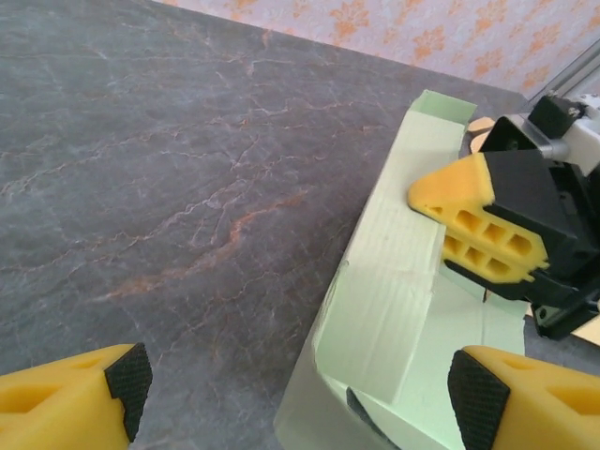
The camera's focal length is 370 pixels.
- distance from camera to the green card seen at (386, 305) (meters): 0.14
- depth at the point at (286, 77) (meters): 0.40
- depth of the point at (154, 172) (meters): 0.26
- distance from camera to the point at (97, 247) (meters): 0.22
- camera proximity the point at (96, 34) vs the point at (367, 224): point at (367, 224)
